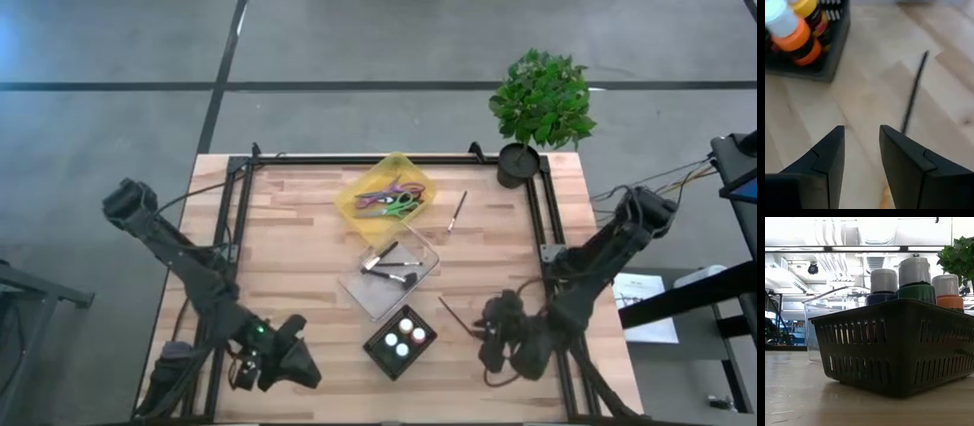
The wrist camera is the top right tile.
the brush located at (913, 92) left or right of hand: Right.
the brush located at (913, 92) forward separation from the jaw tips along the gripper's pointing direction: 98 millimetres.
